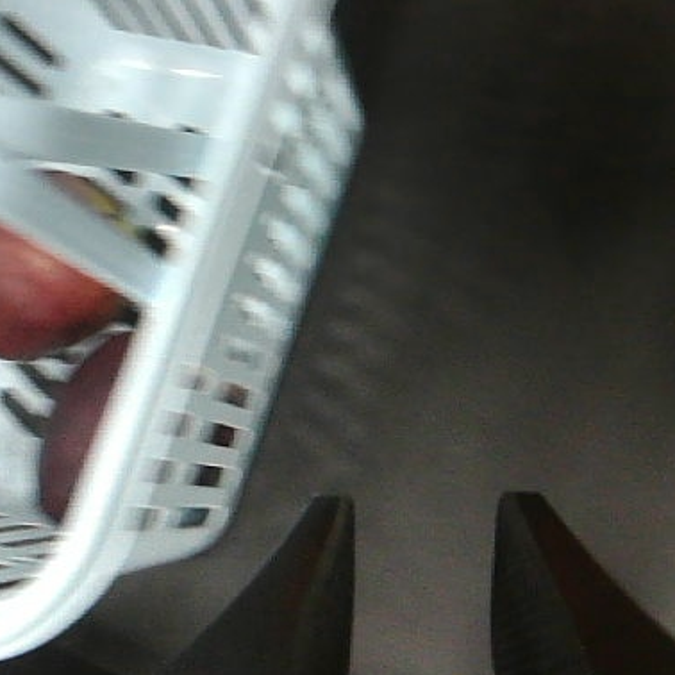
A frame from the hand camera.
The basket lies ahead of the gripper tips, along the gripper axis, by 353 mm.
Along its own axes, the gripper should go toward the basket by 122 mm to the left and 38 mm up.
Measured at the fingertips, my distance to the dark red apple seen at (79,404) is 254 mm.
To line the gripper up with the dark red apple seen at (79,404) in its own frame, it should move 129 mm to the left and 73 mm down.
